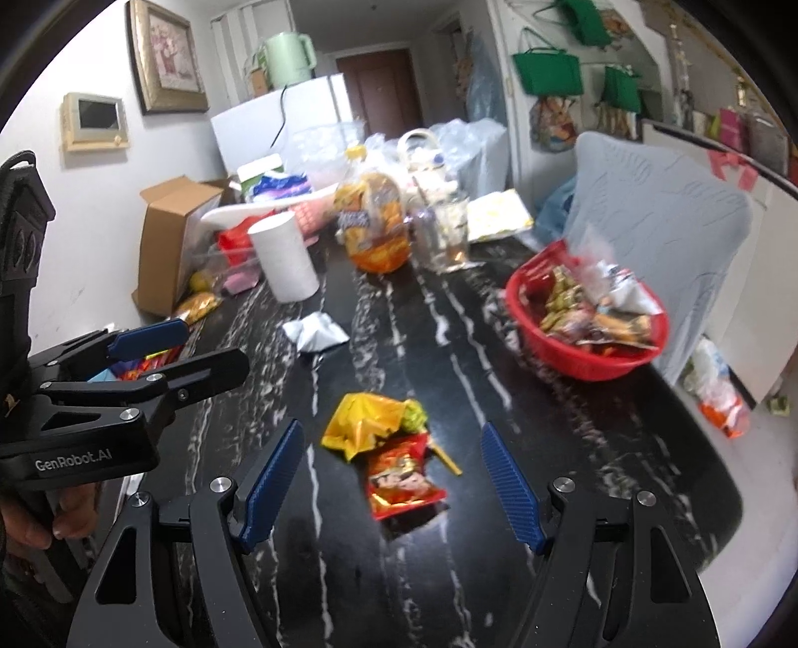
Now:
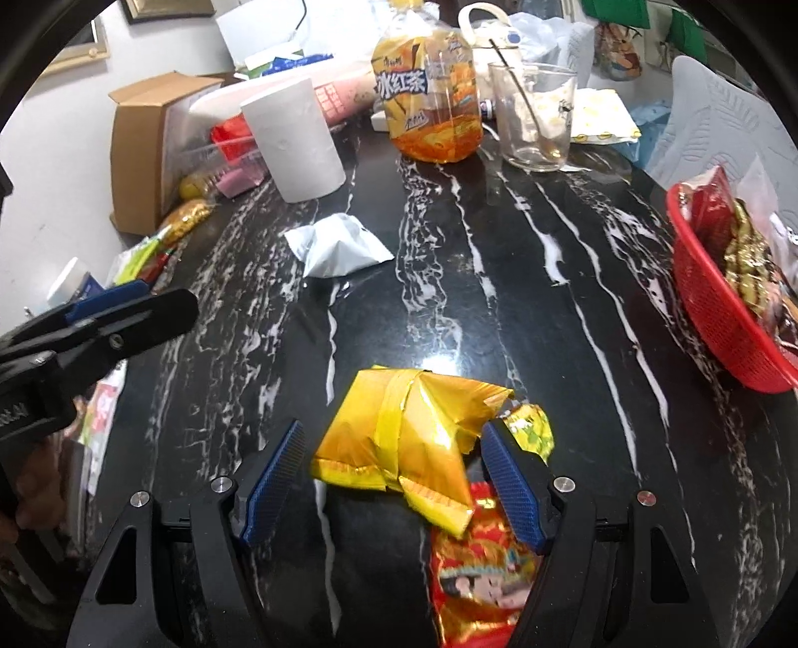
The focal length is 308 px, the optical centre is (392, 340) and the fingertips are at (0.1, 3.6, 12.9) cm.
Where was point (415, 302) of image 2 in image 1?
[360, 363]
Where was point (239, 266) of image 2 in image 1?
[251, 345]
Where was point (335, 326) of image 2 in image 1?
[316, 377]
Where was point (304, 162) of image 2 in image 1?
[292, 275]
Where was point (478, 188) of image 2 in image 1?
[405, 288]
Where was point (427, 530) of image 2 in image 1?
[369, 469]
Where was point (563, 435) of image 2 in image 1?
[437, 421]
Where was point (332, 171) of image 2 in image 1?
[310, 282]
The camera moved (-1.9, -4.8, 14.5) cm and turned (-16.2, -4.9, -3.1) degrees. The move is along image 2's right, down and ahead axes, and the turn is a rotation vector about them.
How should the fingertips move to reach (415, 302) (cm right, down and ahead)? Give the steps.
In image 1: (360, 363)
Lens distortion: small
Without the rotation = (360, 363) rotated by (16.2, 4.9, 3.1) degrees = (387, 274)
Disparity in x = 387 − 415 = -28 px
Pixels from centre = 387 − 392 = -5 px
Depth = (focal length × move right − pixels from centre × move ahead) ÷ disparity = (308 × (-1.9) − (-5) × 14.5) ÷ (-28) = (-585.2 − (-72.5)) ÷ (-28) = -512.7 ÷ (-28) = 18.3 cm
Right of the camera = (x − centre x) × depth ÷ focal length = (415 − 392) × 18.3 ÷ 308 = 1.4 cm
Down from the camera = (y − centre y) × depth ÷ focal length = (302 − 340) × 18.3 ÷ 308 = -2.3 cm
Offset = (right, down, depth) − fingertips = (1.4, -2.3, 18.3) − (0.1, 3.6, 12.9) = (1.3, -5.9, 5.4) cm
Between the fingers? no
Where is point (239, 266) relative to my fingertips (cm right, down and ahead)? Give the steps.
In image 1: (251, 345)
Lens distortion: large, but it has little effect on this depth
Without the rotation = (251, 345) rotated by (16.2, 4.9, 3.1) degrees = (279, 250)
Disparity in x = 279 − 239 = 40 px
Pixels from centre = 279 − 392 = -113 px
Depth = (focal length × move right − pixels from centre × move ahead) ÷ disparity = (308 × (-1.9) − (-113) × 14.5) ÷ 40 = (-585.2 − (-1638.5)) ÷ 40 = 1053.3 ÷ 40 = 26.3 cm
Right of the camera ≈ -14.7 cm
Down from the camera ≈ -7.0 cm
Offset = (right, down, depth) − fingertips = (-14.7, -7.0, 26.3) − (0.1, 3.6, 12.9) = (-14.8, -10.6, 13.4) cm
Between the fingers? no
